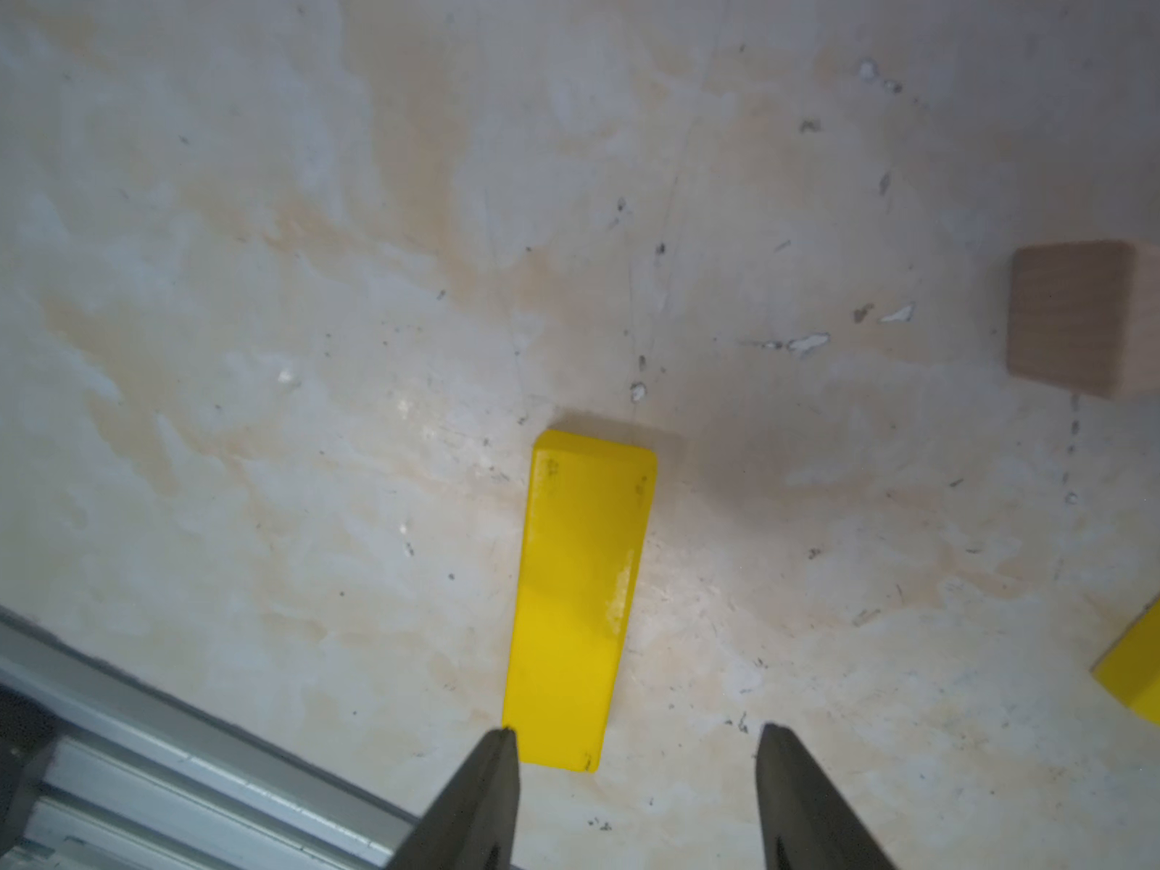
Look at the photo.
What's the short yellow bar @ column 591, row 478's width in centimeters? 2.8
Along its longest axis, how long is the short yellow bar @ column 591, row 478 in centimeters? 8.8
Please report the distance between the lens and the short yellow bar @ column 591, row 478. Use centimeters. 11.5
